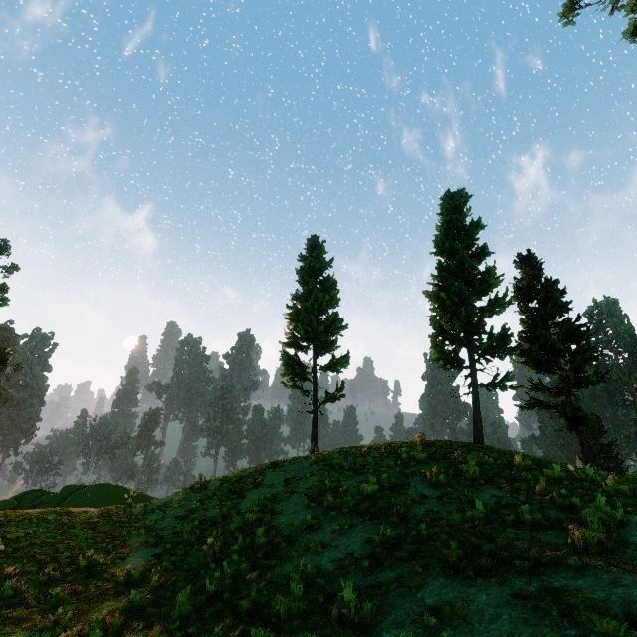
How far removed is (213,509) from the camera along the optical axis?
13.7m

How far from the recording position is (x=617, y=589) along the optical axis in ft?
13.3

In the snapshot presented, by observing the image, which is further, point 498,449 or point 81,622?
point 498,449

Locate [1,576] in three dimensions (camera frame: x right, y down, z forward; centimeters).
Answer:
(-875, 713, 879)

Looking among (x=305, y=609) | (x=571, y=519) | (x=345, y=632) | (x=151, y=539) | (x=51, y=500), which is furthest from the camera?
(x=51, y=500)

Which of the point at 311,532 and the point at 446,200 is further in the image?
the point at 446,200

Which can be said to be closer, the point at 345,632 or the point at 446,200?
the point at 345,632

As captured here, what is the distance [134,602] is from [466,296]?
1773 centimetres

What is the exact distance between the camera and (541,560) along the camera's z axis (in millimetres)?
5047

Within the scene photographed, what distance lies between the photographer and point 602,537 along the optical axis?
16.9 feet

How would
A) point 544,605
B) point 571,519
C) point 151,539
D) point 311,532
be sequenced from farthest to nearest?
point 151,539
point 311,532
point 571,519
point 544,605

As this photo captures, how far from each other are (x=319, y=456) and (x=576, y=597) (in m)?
12.8

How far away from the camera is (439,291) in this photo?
18125mm

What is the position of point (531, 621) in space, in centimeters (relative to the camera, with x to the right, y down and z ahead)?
(252, 358, 376)

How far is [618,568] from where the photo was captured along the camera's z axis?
4.42 meters

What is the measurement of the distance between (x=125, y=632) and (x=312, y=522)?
5.02 meters

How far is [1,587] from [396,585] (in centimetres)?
1035

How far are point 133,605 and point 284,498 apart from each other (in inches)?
243

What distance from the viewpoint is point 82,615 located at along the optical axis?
7254 mm

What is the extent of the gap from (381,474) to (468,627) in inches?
341

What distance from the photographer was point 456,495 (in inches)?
373

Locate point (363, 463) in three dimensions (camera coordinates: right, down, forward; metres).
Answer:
(1.92, 6.13, 13.48)

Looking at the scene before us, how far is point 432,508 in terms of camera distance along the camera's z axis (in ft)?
29.1
